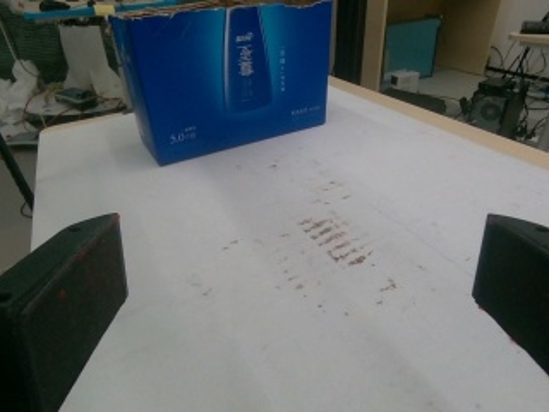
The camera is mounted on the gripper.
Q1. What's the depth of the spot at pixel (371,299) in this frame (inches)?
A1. 10.8 inches.

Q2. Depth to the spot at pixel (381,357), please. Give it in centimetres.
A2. 23.5 centimetres.

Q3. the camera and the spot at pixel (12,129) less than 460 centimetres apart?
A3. Yes.

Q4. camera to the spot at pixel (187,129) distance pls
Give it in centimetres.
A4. 47.4 centimetres.

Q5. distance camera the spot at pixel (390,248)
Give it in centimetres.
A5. 31.9 centimetres.

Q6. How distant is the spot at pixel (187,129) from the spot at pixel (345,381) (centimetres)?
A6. 35.7 centimetres.

